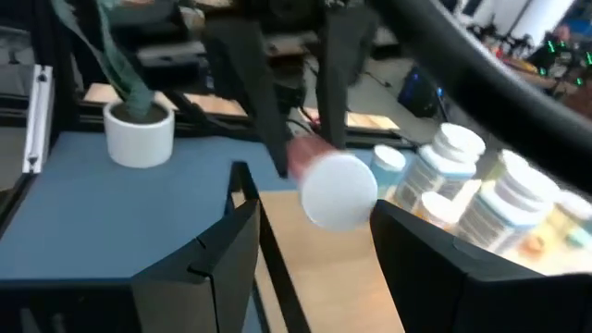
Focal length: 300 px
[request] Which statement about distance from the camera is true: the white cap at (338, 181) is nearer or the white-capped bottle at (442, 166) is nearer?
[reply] The white cap is nearer
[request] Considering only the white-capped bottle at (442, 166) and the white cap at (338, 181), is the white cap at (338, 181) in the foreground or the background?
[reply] The foreground
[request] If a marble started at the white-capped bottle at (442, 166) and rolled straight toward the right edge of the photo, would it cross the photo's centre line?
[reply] No
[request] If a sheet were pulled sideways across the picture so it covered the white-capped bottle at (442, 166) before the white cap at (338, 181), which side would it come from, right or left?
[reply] Right
